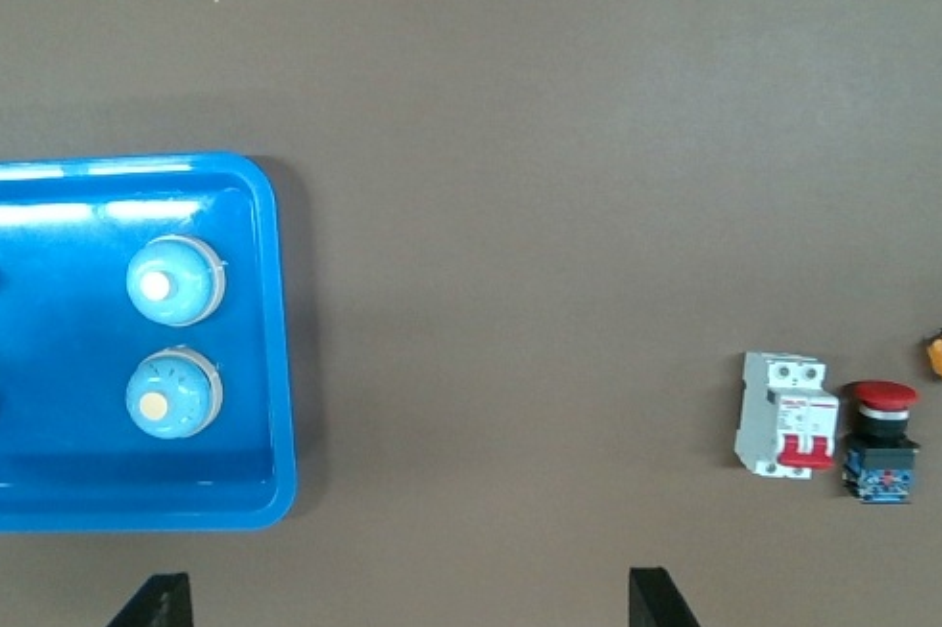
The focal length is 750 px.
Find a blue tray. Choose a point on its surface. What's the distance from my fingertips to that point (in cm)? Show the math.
Where the fingertips would meet: pixel (410, 583), depth ≈ 16.4 cm
Blue tray: pixel (47, 340), depth ≈ 54.2 cm
Ahead = object depth - fingertip depth = 54.2 - 16.4 = 37.8 cm
Right of the fingertips ≈ -29.3 cm
Down from the fingertips ≈ -4.0 cm
Straight-line distance = √(ahead² + right² + down²) = √(37.8² + (-29.3)² + (-4.0)²) = 48.0 cm
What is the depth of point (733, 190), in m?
0.495
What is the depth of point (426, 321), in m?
0.523
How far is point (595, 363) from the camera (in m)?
0.518
